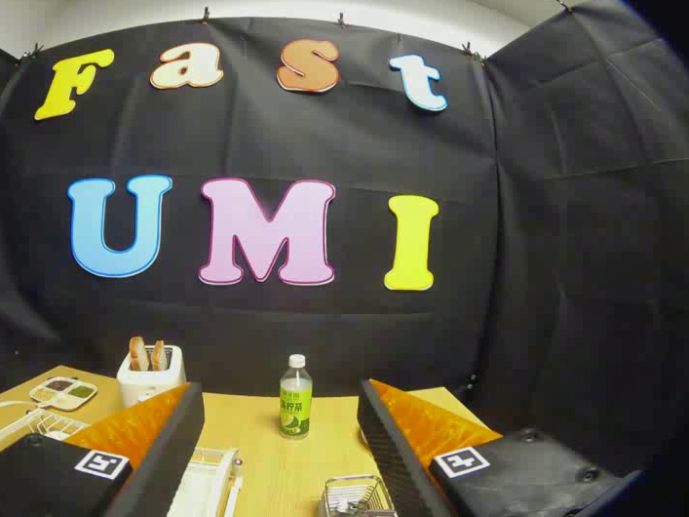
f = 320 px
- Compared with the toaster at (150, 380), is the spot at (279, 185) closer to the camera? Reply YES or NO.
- NO
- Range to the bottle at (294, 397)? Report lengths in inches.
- 20.0 inches
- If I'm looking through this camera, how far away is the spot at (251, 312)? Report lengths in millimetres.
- 754 millimetres
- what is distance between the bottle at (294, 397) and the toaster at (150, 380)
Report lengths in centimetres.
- 25.5 centimetres
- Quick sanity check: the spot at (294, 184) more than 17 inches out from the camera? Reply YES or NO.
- YES
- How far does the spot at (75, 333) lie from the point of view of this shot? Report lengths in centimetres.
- 61.7 centimetres
